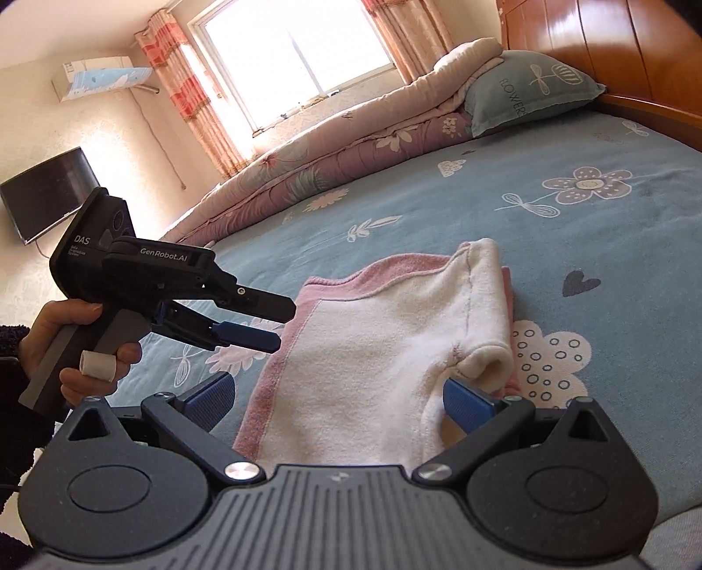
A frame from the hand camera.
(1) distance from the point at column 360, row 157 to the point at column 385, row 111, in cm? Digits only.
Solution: 17.6
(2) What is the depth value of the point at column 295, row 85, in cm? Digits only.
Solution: 231.4
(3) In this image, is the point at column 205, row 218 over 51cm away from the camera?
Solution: Yep
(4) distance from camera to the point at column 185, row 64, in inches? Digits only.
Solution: 79.8
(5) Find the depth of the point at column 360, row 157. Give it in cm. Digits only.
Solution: 98.3
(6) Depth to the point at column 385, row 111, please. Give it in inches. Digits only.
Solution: 35.5
